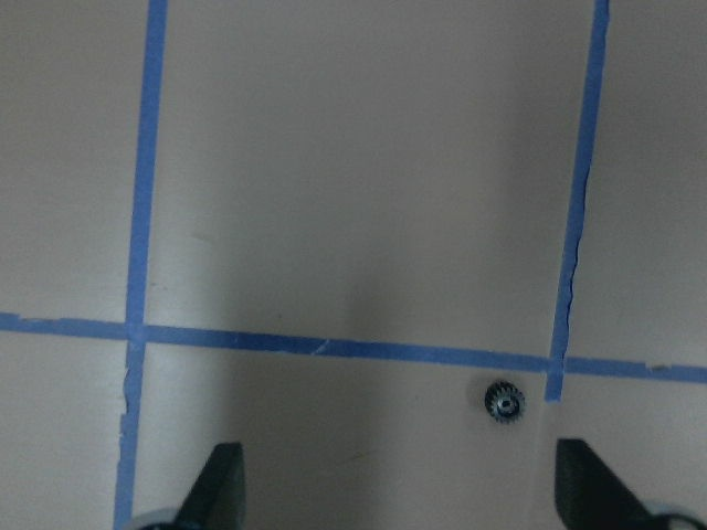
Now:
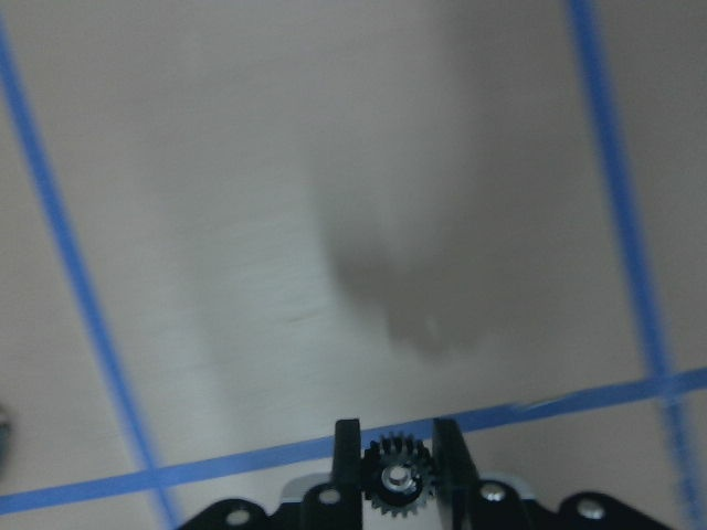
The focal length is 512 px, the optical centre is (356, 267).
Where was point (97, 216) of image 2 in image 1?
out of view
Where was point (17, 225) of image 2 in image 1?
out of view
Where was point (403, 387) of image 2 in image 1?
out of view
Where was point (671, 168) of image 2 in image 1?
[80, 175]
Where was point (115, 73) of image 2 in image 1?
out of view
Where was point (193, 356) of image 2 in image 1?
out of view
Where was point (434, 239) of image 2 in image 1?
out of view
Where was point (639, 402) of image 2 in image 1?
[19, 340]
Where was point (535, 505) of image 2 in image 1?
on the gripper
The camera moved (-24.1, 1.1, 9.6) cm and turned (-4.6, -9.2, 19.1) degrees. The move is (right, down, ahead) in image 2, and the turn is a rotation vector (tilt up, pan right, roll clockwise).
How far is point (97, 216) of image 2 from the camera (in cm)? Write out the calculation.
Same point in image 1: out of view, so can't triangulate
Depth ≈ 21.9 cm
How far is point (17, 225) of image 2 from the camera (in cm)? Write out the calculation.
Same point in image 1: out of view, so can't triangulate
Depth ≈ 22.2 cm
